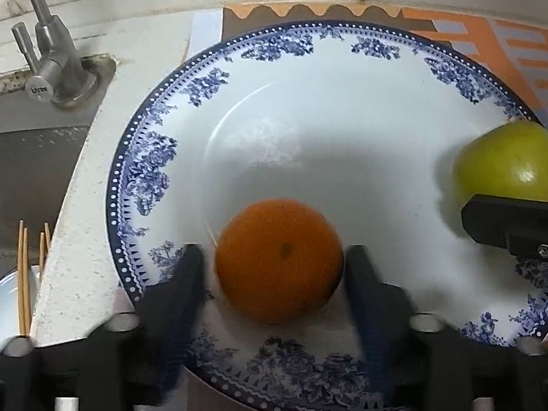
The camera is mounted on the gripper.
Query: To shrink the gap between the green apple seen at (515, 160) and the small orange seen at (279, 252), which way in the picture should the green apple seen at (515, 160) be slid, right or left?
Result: Left
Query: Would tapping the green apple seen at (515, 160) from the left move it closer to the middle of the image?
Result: No
